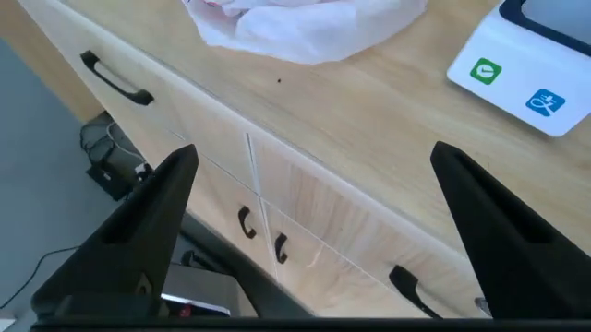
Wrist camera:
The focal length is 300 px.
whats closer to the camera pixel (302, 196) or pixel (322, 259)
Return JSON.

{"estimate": "pixel (302, 196)"}

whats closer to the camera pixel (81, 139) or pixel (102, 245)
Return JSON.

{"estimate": "pixel (102, 245)"}

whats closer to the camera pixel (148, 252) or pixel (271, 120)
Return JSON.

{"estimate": "pixel (148, 252)"}

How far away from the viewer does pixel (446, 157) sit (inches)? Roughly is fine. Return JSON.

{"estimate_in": 4}

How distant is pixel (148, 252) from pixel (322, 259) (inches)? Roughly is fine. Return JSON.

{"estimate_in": 13}

